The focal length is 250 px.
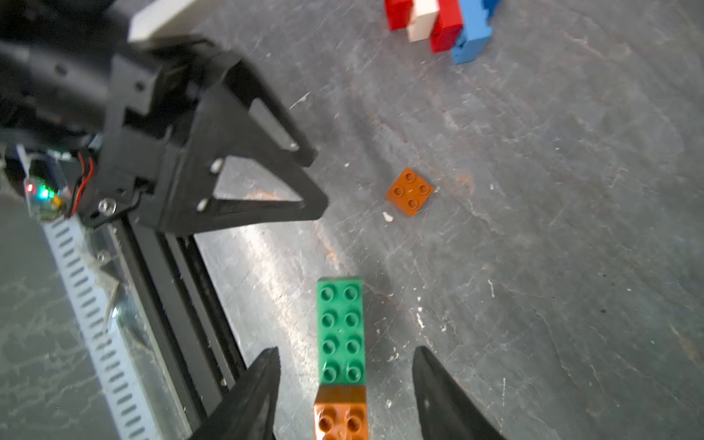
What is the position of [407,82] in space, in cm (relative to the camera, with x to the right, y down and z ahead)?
(6.4, -13.1, 25.3)

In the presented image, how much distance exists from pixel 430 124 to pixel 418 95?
31 mm

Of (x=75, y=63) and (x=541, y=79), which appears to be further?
(x=541, y=79)

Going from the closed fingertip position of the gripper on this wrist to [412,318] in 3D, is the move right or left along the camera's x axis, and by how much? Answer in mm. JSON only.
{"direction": "right", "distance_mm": 64}

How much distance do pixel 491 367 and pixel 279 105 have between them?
0.929 feet

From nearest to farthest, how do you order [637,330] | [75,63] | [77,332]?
[75,63]
[637,330]
[77,332]

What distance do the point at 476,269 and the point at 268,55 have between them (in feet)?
0.970

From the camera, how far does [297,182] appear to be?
132 millimetres

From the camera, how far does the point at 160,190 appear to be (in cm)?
10.5

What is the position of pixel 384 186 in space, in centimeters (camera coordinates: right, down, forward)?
(3.9, -3.0, 24.8)

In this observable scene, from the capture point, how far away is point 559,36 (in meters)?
0.246

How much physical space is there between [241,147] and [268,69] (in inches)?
7.89

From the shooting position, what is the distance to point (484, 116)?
0.246 m

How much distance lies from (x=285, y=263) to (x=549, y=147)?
0.282 m

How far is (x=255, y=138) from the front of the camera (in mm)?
108

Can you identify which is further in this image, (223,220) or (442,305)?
(442,305)

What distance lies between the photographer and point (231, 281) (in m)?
0.251

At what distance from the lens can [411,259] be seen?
24.2 cm

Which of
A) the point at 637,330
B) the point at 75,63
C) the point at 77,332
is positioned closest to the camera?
the point at 75,63

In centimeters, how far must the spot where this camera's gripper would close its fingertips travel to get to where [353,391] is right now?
8.0

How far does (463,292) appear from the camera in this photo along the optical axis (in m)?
0.237

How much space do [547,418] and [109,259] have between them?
45.1 centimetres

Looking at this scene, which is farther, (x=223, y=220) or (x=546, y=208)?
(x=546, y=208)

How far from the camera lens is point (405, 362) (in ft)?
0.774

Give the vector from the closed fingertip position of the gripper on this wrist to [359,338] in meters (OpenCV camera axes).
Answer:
(0.009, 0.023, 0.070)

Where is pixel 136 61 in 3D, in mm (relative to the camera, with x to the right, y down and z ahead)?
(-74, -52, 87)

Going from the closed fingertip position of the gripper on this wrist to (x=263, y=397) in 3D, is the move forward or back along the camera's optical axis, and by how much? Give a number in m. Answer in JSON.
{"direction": "back", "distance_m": 0.017}
